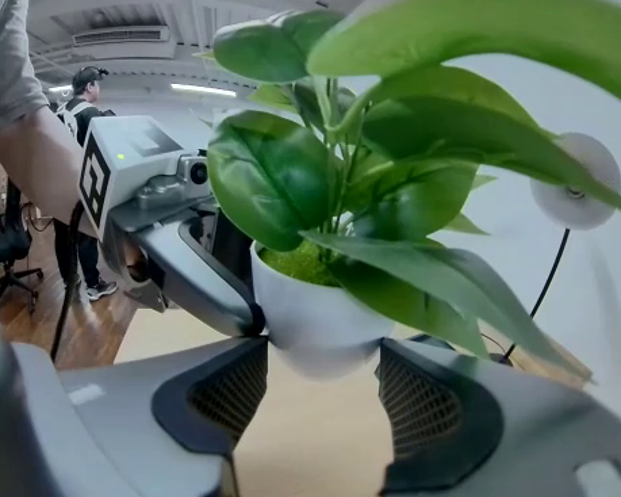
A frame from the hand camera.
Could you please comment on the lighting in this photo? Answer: The scene is brightly and fairly evenly lit, with ceiling lights visible in the background.
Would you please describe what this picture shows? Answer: A gripper is positioned at a leafy green plant in a white pot above a light-coloured surface, with another gripper-like device beside it and a person standing in the background.
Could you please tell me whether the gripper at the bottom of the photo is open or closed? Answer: It is open.
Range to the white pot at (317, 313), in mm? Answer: about 80 mm
